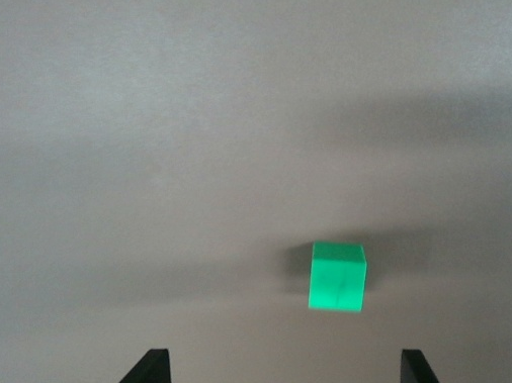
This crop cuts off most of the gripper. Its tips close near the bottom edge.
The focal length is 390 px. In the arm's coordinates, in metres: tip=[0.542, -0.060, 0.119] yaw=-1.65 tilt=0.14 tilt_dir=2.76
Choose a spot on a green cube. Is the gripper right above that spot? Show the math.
Green cube: pixel (338, 275)
Spot straight below the gripper: (303, 275)
Gap right in the picture ≈ 0.024 m
Gap up in the picture ≈ 0.012 m
Picture right, in the arm's axes = (cos(yaw), sin(yaw)) = (cos(-1.65), sin(-1.65)) = (-0.079, -0.997)
Picture up, in the arm's axes = (-sin(yaw), cos(yaw)) = (0.997, -0.079)
Move = gap right × picture right + gap up × picture up = 0.024 × (-0.079, -0.997) + 0.012 × (0.997, -0.079) = (0.010, -0.025) m
Target = tip + move = (0.542, -0.060) + (0.010, -0.025) = (0.552, -0.085) m
Length of the move = √(0.010² + (-0.025)²) = 0.027 m
Lined up (within 0.02 m)? 0.027 ≥ 0.02, so no
